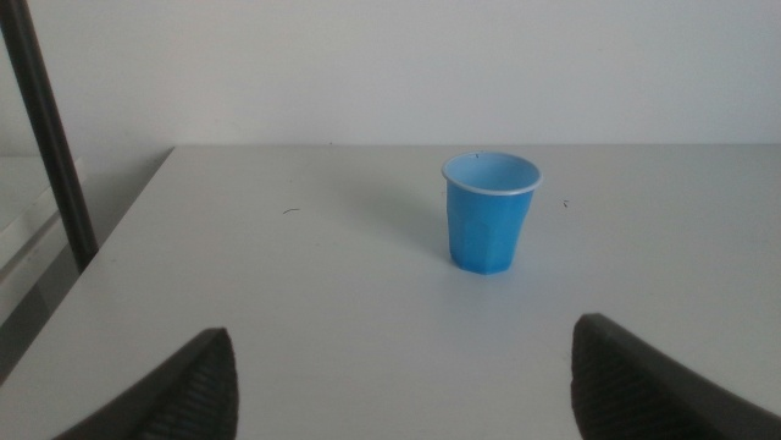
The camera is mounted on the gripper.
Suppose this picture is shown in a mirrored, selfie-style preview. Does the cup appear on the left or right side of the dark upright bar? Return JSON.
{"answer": "left"}
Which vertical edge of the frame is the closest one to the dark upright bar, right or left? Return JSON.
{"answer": "left"}
